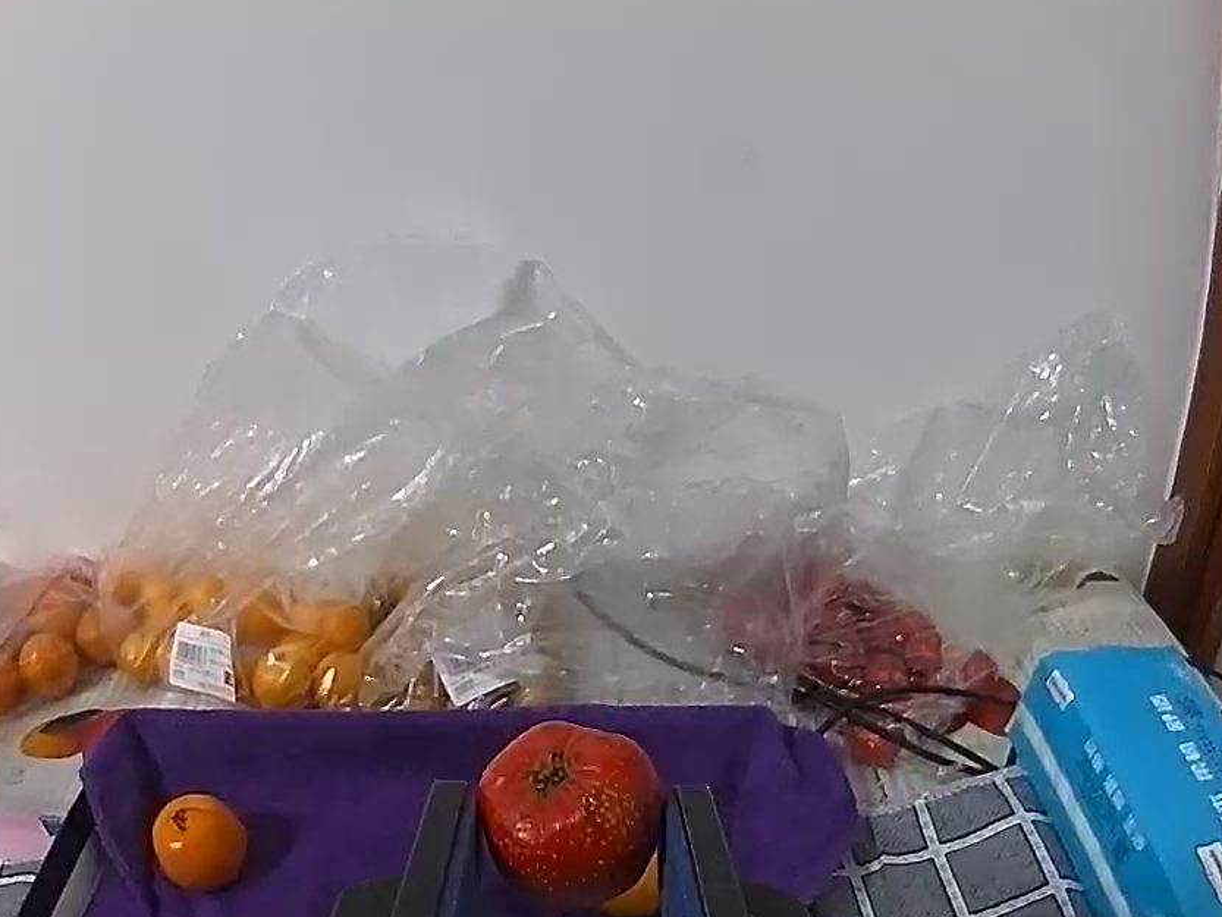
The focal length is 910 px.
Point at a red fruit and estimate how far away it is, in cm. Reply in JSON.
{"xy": [565, 798], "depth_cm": 11.1}
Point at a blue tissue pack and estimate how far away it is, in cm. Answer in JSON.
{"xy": [1200, 878], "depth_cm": 26.2}
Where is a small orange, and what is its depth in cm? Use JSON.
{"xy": [198, 838], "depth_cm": 35.4}
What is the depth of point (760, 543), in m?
0.370
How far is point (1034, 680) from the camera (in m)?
0.365
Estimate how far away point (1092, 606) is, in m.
0.502
